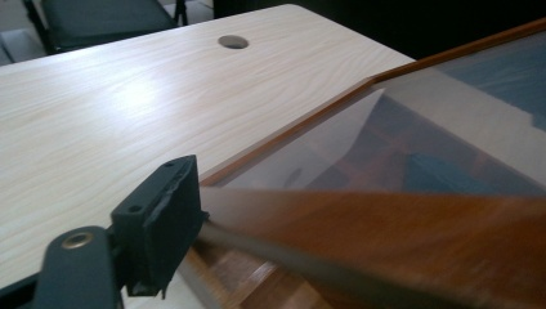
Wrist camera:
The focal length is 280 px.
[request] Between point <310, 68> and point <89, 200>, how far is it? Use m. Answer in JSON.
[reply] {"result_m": 0.34}
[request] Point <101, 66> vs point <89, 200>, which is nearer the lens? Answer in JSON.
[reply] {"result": "point <89, 200>"}
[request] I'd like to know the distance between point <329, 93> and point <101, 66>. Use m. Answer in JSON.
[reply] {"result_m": 0.30}
